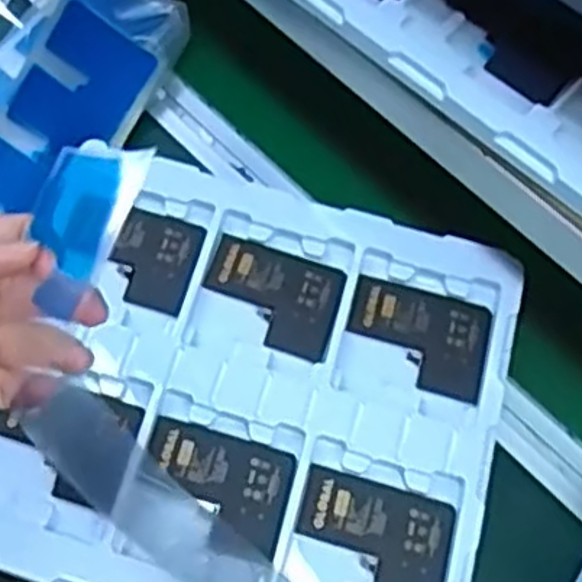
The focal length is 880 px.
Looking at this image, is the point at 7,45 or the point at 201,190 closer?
the point at 201,190

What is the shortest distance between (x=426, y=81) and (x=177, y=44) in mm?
313

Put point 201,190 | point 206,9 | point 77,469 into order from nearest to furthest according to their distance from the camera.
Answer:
point 77,469
point 201,190
point 206,9

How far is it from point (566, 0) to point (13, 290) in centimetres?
33.5

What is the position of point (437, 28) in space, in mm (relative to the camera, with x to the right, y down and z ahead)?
(80, -143, 468)

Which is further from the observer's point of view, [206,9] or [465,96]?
[206,9]

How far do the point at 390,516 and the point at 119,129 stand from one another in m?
0.35

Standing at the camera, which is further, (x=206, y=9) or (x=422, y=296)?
(x=206, y=9)

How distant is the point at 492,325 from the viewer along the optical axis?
59.0cm

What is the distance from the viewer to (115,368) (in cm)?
56.5

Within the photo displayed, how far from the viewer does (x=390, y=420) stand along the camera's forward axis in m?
0.56

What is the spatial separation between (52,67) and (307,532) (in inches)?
14.94

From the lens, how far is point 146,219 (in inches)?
23.66

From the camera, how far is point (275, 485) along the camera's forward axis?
55.4cm

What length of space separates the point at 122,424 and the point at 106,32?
30.7 centimetres

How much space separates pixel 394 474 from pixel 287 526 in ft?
0.24

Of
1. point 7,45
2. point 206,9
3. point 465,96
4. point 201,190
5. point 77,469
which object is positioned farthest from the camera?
point 206,9

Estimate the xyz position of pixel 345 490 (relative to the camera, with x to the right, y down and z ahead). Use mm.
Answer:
(32, 120, 557)

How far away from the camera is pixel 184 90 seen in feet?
2.38

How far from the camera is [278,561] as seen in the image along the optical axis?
0.54 m

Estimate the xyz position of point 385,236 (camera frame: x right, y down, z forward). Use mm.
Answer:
(64, -37, 600)

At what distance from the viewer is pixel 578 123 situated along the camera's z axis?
1.489 ft

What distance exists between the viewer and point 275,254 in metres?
0.60
